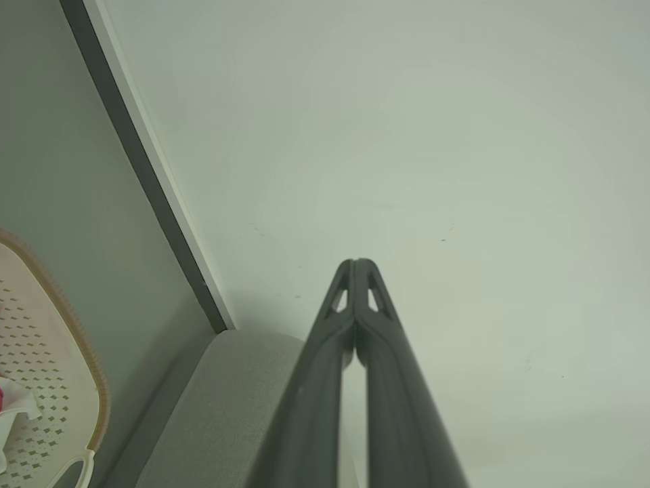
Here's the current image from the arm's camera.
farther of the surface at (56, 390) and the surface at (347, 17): the surface at (347, 17)
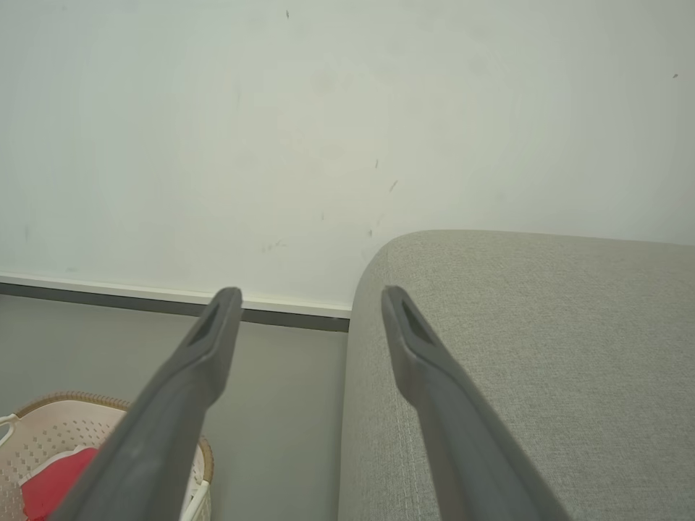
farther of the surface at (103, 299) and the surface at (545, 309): the surface at (103, 299)
